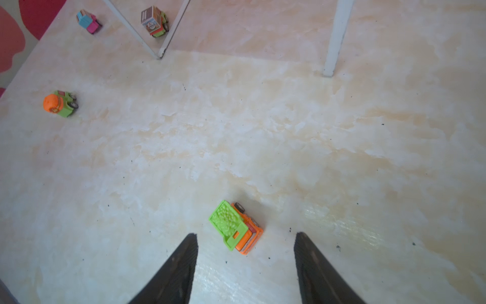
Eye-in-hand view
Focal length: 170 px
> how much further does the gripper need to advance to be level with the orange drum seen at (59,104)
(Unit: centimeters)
24 cm
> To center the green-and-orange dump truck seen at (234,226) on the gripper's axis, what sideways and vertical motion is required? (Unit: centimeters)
Left: 1 cm and down: 5 cm
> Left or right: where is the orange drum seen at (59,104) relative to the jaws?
Left
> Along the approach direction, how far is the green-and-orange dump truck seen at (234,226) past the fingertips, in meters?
0.05 m
